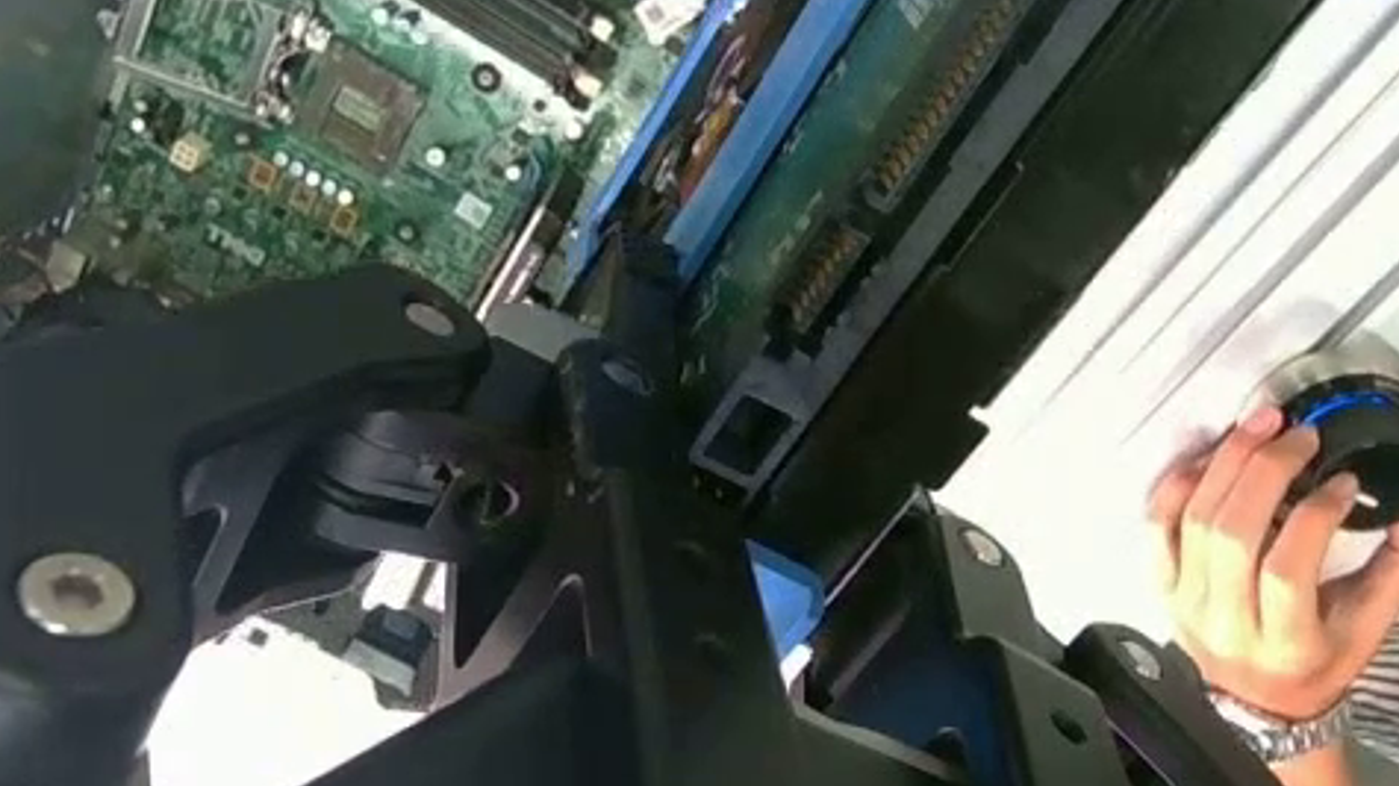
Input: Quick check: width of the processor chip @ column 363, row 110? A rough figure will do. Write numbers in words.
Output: Four centimetres.
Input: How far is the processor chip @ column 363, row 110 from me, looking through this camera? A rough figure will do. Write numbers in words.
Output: Forty-six centimetres.
